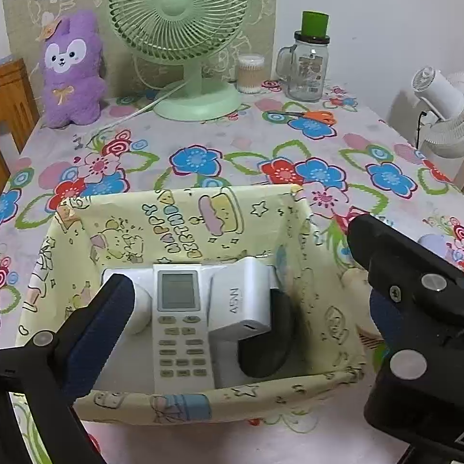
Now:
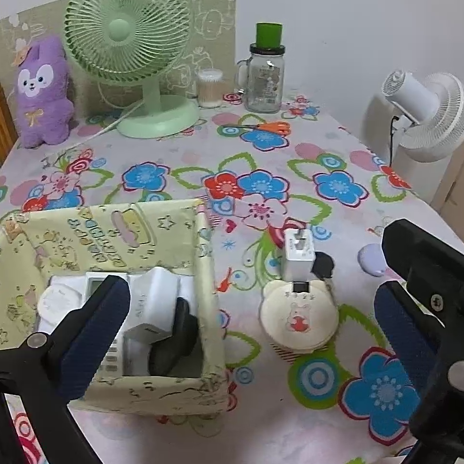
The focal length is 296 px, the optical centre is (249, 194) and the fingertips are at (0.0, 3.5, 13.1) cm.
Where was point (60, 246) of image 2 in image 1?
[126, 235]
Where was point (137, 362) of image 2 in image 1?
[225, 363]
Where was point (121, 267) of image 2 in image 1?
[195, 258]
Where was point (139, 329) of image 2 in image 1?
[235, 327]
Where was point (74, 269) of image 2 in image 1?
[137, 261]
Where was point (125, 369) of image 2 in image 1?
[214, 372]
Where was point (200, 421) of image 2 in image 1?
[295, 417]
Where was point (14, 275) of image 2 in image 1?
[69, 271]
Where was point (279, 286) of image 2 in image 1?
[356, 274]
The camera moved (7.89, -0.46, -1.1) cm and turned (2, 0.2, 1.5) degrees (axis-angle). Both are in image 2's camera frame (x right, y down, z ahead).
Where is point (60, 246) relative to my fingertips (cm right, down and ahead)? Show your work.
Match in image 1: (126, 235)
Lens distortion: too large to triangulate
Estimated depth ~ 24.1 cm
Right of the camera ~ -18.3 cm
Down from the camera ~ 5.0 cm
Offset = (right, down, depth) - fingertips = (-18.3, 5.0, 24.1) - (0.0, 3.5, 13.1) = (-18.3, 1.5, 11.0) cm
Between the fingers? no
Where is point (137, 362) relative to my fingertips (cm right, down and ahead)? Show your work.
Match in image 1: (225, 363)
Lens distortion: too large to triangulate
Estimated depth ~ 21.1 cm
Right of the camera ~ -9.6 cm
Down from the camera ~ 14.4 cm
Offset = (right, down, depth) - fingertips = (-9.6, 14.4, 21.1) - (0.0, 3.5, 13.1) = (-9.6, 10.9, 8.0) cm
Between the fingers? no
